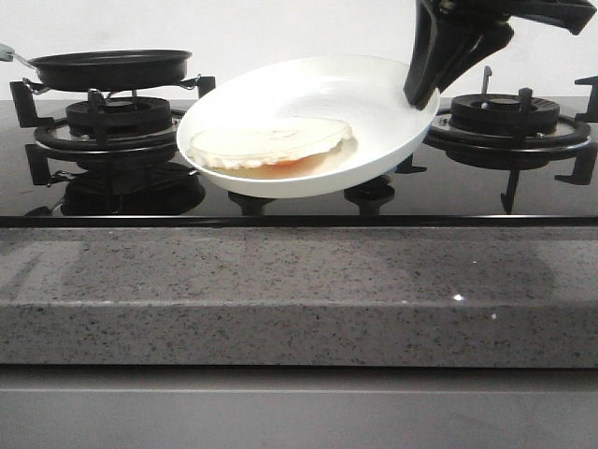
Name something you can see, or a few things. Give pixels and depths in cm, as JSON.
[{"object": "fried egg", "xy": [306, 144], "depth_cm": 26.7}, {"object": "black frying pan", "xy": [91, 70], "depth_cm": 43.0}, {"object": "white plate", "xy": [310, 124], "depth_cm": 55.1}, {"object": "black glass cooktop", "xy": [432, 194], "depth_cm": 48.8}, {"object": "left black pan support", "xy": [59, 146], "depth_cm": 45.7}]
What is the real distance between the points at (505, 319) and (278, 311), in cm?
11.4
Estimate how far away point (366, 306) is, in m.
0.231
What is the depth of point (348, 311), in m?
0.232
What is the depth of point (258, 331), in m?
0.237
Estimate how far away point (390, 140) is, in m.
0.306
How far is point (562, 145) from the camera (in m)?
0.445
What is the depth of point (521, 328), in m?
0.234
